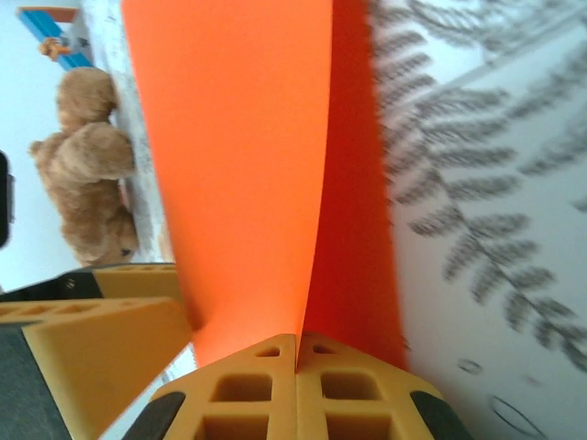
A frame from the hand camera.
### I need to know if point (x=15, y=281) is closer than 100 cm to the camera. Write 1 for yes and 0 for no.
1

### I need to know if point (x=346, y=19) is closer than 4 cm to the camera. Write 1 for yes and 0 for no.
0

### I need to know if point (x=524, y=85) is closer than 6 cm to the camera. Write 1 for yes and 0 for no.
1

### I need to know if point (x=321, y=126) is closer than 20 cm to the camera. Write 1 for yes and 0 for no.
1

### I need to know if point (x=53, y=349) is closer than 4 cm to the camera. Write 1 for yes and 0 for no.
0

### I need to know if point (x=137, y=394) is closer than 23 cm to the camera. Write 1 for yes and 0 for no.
1

